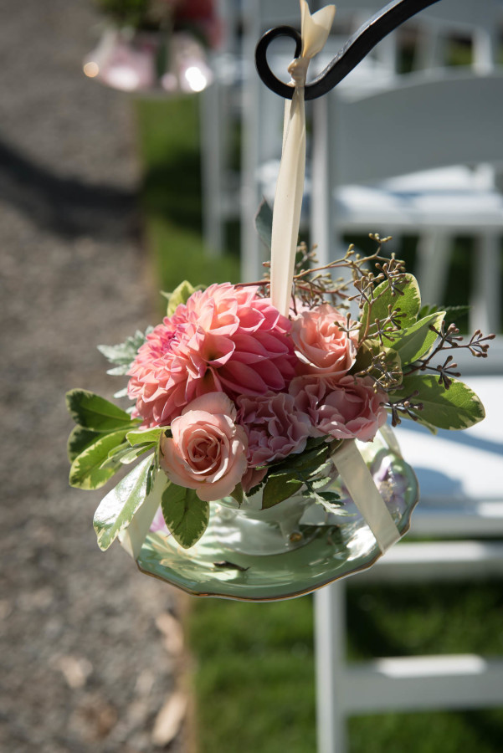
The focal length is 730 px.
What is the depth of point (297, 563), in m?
0.583
